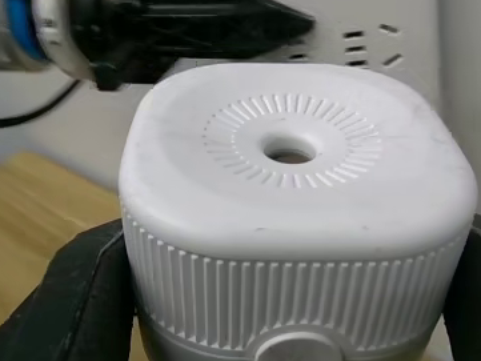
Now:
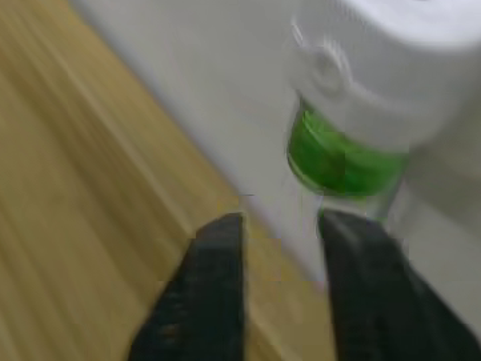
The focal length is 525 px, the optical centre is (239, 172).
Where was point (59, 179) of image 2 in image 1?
hidden
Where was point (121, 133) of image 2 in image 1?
hidden
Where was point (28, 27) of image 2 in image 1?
[24, 194]
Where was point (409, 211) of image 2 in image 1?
hidden
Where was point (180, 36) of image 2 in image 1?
hidden
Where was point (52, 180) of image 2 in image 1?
hidden
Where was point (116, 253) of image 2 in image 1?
hidden
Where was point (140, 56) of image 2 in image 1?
hidden
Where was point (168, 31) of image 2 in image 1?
hidden
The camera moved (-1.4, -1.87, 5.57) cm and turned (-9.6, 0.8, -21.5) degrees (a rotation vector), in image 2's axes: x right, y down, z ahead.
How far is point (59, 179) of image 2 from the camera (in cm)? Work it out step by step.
In image 1: hidden, so can't triangulate
Depth by eye ≈ 39.8 cm
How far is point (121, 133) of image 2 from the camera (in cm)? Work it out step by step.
In image 1: hidden, so can't triangulate
Depth by eye ≈ 44.7 cm
